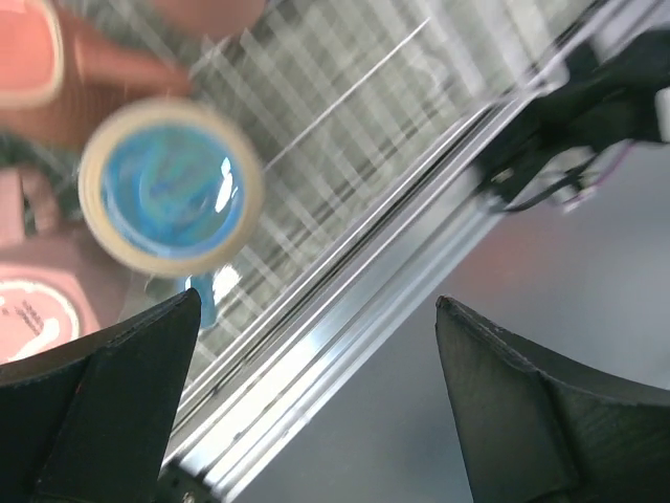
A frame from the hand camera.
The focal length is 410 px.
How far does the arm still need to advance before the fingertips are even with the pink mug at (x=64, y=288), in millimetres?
25 millimetres.

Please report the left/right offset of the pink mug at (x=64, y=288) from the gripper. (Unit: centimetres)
Roughly 12.0 centimetres left for the pink mug at (x=64, y=288).

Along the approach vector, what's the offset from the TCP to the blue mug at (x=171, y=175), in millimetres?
Close to 67 millimetres.

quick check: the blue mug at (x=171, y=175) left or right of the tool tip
The answer is left.

